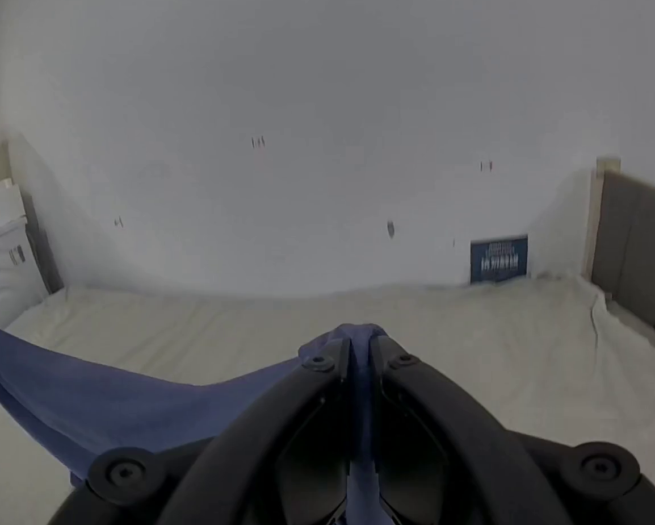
Q1. Of pixel (188, 95) and pixel (383, 49), which one is farther from the camera? Reply in plain English.
A1. Pixel (188, 95) is further away.

Q2. Of pixel (461, 338) and pixel (145, 211), which lies nearer to the camera? Reply in plain English.
A2. Pixel (461, 338) is closest.

Q3. What is the Euclidean distance between pixel (188, 95) and pixel (145, 229)? (in inches) Reply in plain English.
A3. I get 21.3 inches.

Q4. Tell me how far into the scene pixel (511, 321) sits, measured from the camera. (in inches) Reply in plain English.
A4. Estimated at 26.5 inches.

Q5. Which one is more distant from the lens: pixel (272, 67) or pixel (145, 229)? Reply in plain English.
A5. It would be pixel (145, 229).

